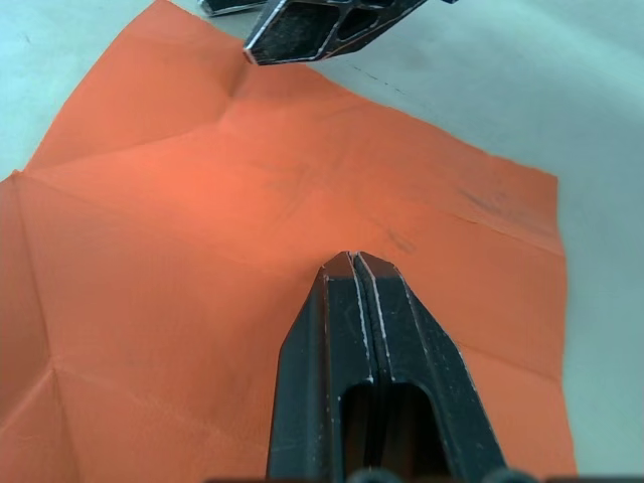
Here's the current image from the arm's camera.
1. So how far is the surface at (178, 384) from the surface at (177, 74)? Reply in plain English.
Just about 3.6 inches.
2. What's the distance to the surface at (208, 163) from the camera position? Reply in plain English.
I'd estimate 4.4 inches.
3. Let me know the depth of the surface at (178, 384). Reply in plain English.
Close to 3.2 inches.
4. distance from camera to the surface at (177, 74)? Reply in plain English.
Close to 4.8 inches.
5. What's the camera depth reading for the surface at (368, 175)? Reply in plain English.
The camera is 4.8 inches from the surface at (368, 175).
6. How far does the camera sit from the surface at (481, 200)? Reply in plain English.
About 4.9 inches.
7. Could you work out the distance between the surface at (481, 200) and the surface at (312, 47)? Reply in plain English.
roughly 2.7 inches
